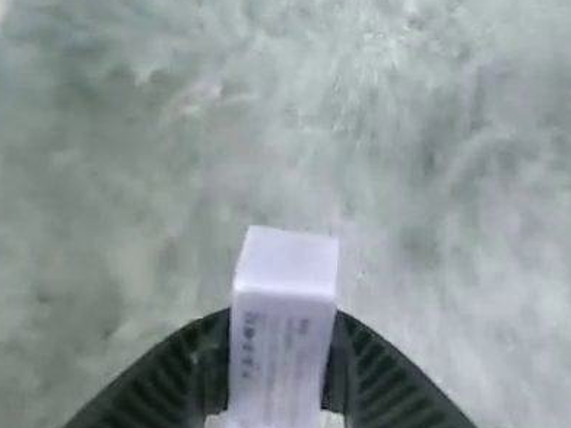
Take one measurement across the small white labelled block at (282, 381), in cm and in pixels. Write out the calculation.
Real span ≈ 1.8 cm
Endpoints: (229, 375), (322, 386)
Span in pixels = √((322 - 229)² + (386 - 375)²) = 94 px
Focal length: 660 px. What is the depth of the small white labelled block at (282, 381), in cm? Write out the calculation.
Distance = focal length × real span / span in pixels = 660 × 1.8 / 94 = 12.6 cm
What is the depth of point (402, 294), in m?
0.199
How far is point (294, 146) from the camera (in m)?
0.183
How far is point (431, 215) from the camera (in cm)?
19.0
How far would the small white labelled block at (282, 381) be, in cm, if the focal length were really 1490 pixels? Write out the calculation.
Distance = focal length × real span / span in pixels = 1490 × 1.8 / 94 = 28.5 cm
